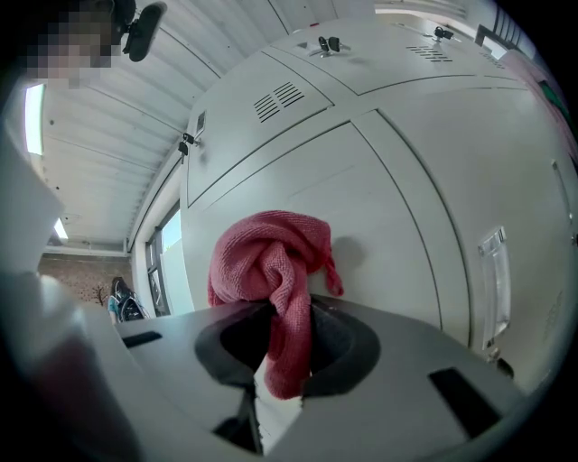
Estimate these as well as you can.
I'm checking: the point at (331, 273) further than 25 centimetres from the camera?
no
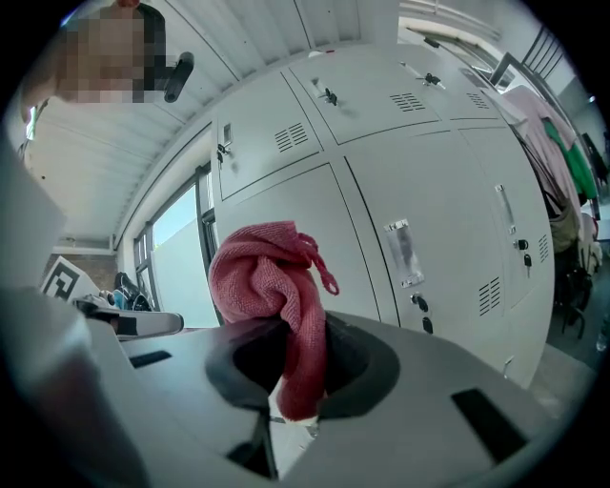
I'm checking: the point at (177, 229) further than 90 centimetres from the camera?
yes
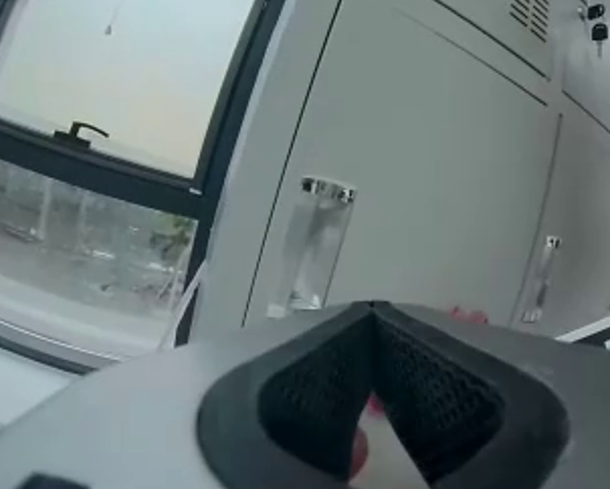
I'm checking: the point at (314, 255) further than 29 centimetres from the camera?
no
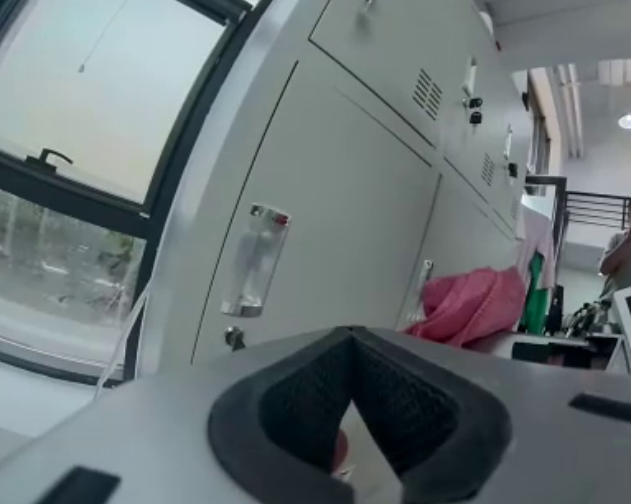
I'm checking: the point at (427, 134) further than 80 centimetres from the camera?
no
